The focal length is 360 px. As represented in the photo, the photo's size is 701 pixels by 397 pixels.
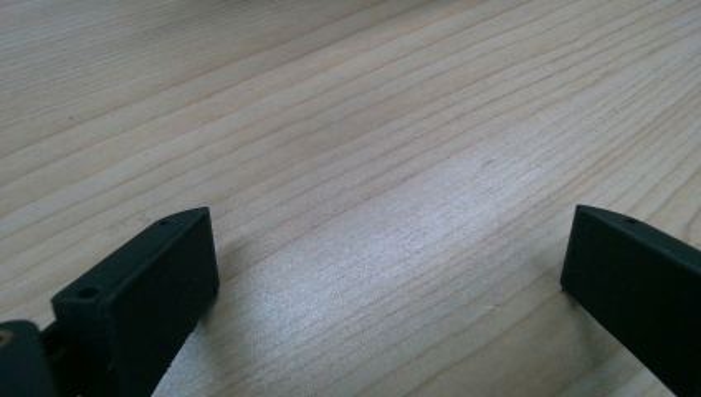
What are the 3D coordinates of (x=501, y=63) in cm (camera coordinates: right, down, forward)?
(5.0, -4.5, 11.9)

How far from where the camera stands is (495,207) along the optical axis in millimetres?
95

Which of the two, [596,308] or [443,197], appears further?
[443,197]

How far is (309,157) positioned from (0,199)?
3.42 inches

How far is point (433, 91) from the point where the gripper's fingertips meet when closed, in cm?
4.5

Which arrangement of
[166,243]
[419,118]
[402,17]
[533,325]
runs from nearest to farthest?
[166,243] → [533,325] → [419,118] → [402,17]

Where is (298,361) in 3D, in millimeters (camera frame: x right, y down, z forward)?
(-12, 36, 79)

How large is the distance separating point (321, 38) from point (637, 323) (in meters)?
0.12

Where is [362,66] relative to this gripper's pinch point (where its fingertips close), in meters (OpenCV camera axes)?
(-0.006, -0.052, 0.006)

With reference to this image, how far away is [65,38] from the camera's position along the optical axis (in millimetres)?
131

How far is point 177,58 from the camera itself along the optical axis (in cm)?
12.3

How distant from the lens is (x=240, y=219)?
95 mm

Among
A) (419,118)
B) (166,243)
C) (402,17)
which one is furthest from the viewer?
(402,17)

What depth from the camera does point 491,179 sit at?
0.10 meters

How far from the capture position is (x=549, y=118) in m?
0.11

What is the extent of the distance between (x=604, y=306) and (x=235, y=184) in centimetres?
9.0

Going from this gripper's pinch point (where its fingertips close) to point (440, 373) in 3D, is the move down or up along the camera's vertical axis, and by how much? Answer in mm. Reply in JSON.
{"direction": "down", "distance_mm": 30}

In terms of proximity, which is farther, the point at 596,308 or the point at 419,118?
the point at 419,118

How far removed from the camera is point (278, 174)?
3.96 inches

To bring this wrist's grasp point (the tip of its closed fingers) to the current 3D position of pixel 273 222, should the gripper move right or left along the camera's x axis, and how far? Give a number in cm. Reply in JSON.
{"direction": "left", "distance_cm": 3.0}

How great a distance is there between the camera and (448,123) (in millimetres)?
108

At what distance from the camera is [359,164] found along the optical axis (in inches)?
4.01

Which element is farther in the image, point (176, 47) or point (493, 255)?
point (176, 47)

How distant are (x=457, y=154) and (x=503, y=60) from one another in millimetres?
43

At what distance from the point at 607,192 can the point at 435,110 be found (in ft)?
0.17

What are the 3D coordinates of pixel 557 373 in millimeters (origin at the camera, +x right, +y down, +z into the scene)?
(45, 38, 77)

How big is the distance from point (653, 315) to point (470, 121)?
67 mm
